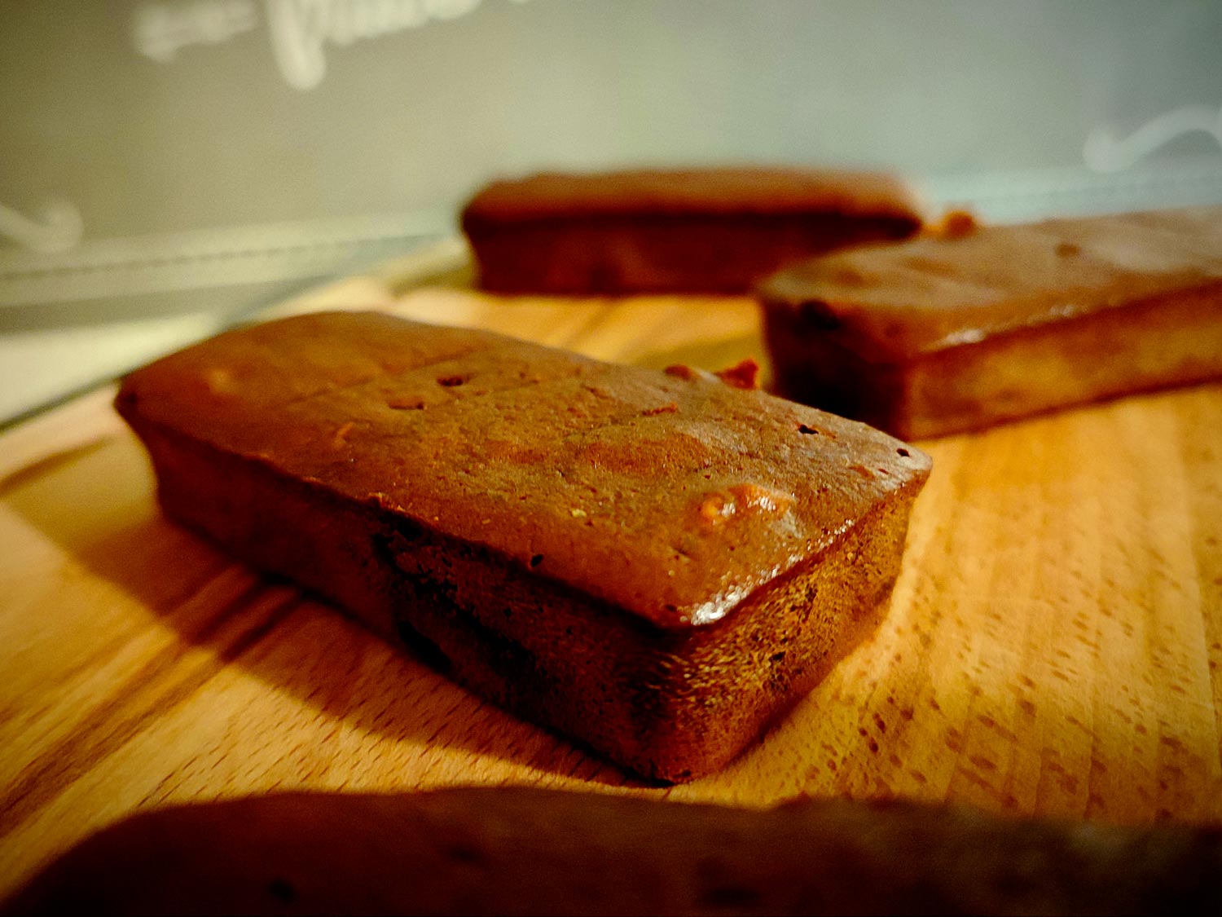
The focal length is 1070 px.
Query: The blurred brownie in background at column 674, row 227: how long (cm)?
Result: ~9.6 centimeters
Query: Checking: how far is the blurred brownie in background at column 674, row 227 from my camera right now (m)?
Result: ~0.228 meters
